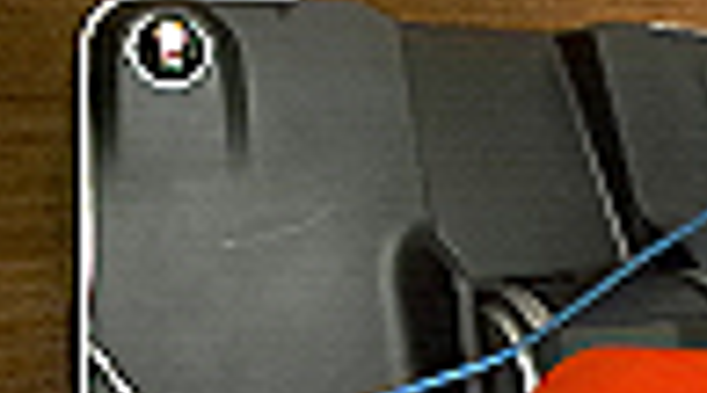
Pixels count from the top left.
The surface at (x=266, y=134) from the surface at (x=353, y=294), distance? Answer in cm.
Around 12.8cm.
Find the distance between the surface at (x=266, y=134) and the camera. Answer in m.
Around 0.473m.
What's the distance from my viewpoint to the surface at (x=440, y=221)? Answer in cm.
Around 51.2cm.
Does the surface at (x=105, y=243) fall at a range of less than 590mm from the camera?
Yes.
